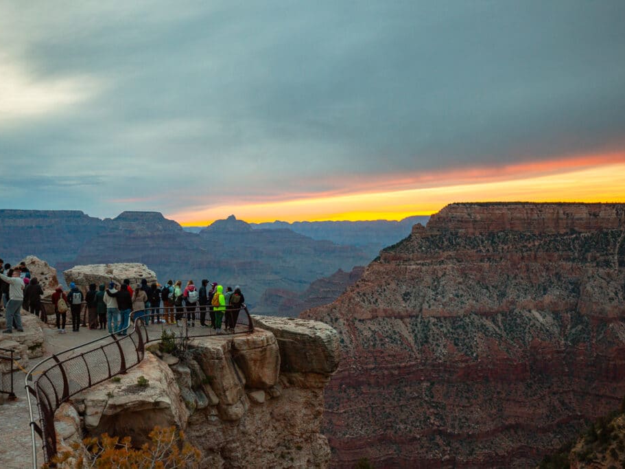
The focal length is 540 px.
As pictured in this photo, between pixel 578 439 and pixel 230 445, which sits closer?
pixel 230 445

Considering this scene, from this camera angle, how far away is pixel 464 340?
7144 cm

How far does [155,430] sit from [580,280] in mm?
82230

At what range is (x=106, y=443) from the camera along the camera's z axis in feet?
25.8

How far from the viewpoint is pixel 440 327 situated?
73.2 meters

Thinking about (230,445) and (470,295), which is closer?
(230,445)

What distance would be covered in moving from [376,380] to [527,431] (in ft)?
58.5

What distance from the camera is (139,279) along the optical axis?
21.8 meters

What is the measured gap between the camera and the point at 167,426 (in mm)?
11356

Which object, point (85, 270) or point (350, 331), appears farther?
point (350, 331)

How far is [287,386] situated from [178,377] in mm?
4079

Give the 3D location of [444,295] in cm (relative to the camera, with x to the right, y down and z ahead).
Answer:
(1889, 878, 7693)

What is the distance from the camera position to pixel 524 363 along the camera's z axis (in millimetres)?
68772

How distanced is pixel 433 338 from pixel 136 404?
6435 cm

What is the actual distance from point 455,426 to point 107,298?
2074 inches

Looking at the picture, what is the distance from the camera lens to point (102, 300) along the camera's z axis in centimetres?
1801

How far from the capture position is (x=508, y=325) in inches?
2959

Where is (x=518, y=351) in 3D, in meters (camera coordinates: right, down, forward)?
(27.07, 15.45, 70.58)

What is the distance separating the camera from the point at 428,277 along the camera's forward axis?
79.0 meters

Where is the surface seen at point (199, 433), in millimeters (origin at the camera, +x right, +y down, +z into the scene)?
(-2956, 5198, 13981)

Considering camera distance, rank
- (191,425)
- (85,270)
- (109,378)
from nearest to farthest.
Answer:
1. (109,378)
2. (191,425)
3. (85,270)

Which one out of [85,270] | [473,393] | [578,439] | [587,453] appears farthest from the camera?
[473,393]

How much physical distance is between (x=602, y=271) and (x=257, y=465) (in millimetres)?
75702
